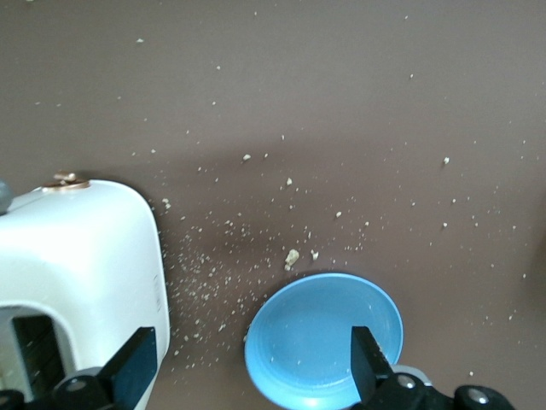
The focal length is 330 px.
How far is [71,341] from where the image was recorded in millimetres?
215

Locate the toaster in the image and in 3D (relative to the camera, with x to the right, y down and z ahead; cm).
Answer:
(77, 265), at (-12.8, 3.6, 21.1)

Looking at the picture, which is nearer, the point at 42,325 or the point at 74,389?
the point at 74,389

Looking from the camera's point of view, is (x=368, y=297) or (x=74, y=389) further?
(x=368, y=297)

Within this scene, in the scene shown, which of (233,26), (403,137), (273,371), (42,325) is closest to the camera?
(42,325)

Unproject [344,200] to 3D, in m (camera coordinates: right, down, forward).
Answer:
(0.079, -0.010, 0.383)

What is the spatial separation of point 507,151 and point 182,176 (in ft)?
1.24

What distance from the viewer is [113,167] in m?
0.34

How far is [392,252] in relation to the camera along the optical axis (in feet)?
1.33

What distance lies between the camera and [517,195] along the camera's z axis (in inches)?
15.97

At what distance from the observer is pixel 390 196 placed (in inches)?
15.26

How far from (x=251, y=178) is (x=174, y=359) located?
248 millimetres

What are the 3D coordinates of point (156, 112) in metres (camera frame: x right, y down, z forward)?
(-0.122, -0.099, 0.337)

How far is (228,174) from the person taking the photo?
14.20 inches

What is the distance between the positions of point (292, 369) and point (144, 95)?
0.37 metres

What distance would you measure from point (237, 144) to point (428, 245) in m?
0.26

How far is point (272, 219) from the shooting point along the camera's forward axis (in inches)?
14.93

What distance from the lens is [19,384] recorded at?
0.22 meters
